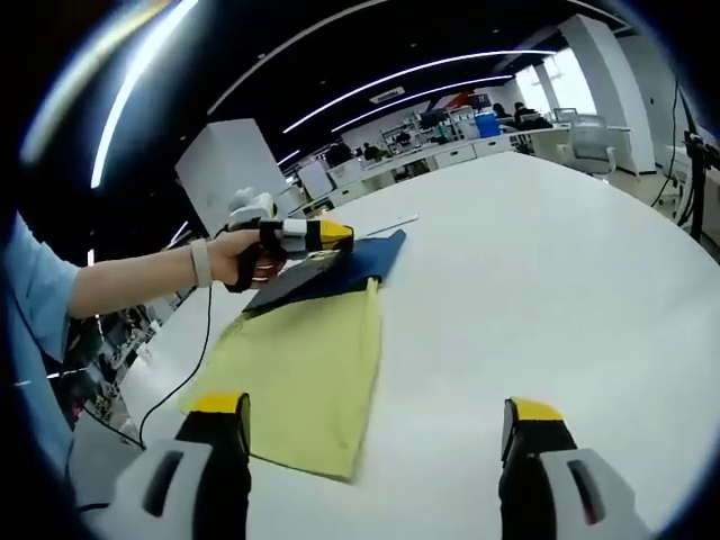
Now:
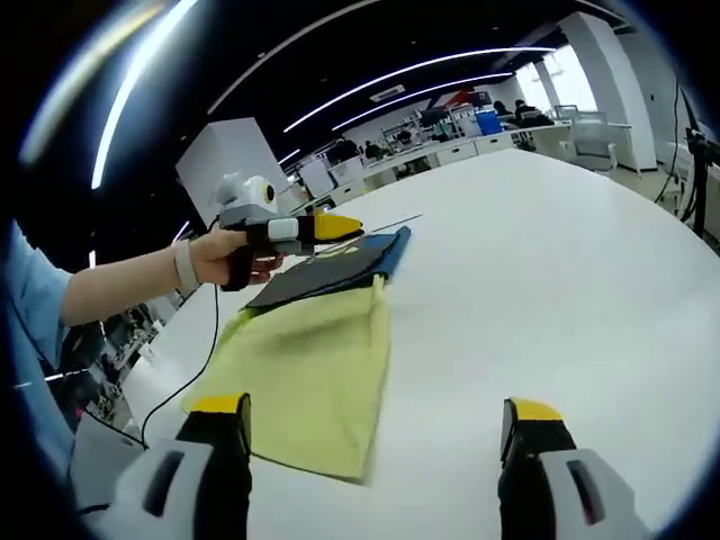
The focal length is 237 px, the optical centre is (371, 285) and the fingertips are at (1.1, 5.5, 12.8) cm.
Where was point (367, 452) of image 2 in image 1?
[356, 453]
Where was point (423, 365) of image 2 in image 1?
[413, 368]
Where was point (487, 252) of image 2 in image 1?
[480, 256]
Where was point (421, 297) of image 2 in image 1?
[413, 300]
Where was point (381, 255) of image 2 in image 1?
[376, 259]
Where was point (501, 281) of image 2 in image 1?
[493, 286]
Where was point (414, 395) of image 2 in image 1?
[404, 398]
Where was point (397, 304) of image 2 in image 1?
[391, 307]
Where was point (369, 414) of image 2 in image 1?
[360, 416]
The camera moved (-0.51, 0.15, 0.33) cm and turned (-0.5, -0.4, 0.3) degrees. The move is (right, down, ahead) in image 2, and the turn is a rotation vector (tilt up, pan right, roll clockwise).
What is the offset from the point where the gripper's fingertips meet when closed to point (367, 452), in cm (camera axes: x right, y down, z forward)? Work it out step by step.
Match in image 1: (356, 453)
Lens distortion: too large to triangulate
Depth ≈ 13.0 cm
Right of the camera ≈ -0.3 cm
Down from the camera ≈ 11.1 cm
From the fingertips = (right, down, depth) - fingertips = (-0.3, 11.1, 13.0) - (1.1, 5.5, 12.8) = (-1.4, 5.6, 0.2) cm
Would the fingertips close on that exact spot? no
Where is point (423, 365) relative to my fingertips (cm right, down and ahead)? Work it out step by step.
Match in image 1: (413, 368)
Lens distortion: small
Without the rotation = (413, 368) rotated by (0.5, 0.4, -0.3) degrees = (415, 366)
Shift in x = 415 - 423 = -8 px, too small to triangulate
Depth ≈ 17.3 cm
Right of the camera ≈ 4.0 cm
Down from the camera ≈ 6.1 cm
From the fingertips = (right, down, depth) - fingertips = (4.0, 6.1, 17.3) - (1.1, 5.5, 12.8) = (2.9, 0.6, 4.5) cm
Would the fingertips close on that exact spot? no
